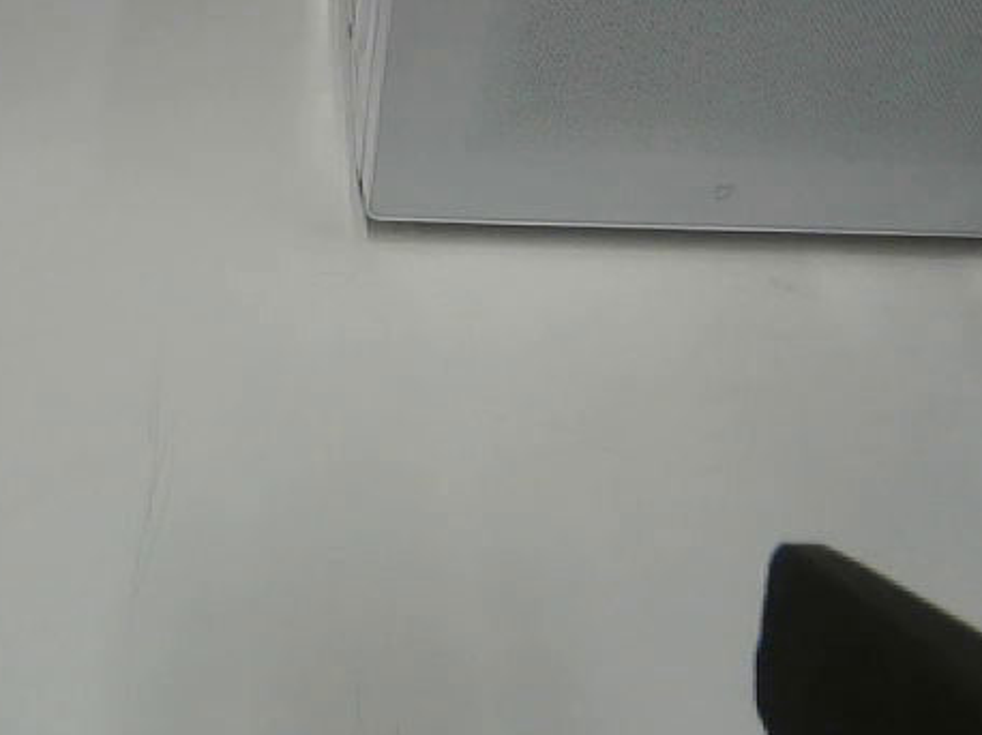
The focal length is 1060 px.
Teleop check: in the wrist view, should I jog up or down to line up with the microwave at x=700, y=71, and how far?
up 0.034 m
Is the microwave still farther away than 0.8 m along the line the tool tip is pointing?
no
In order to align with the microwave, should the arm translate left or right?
right
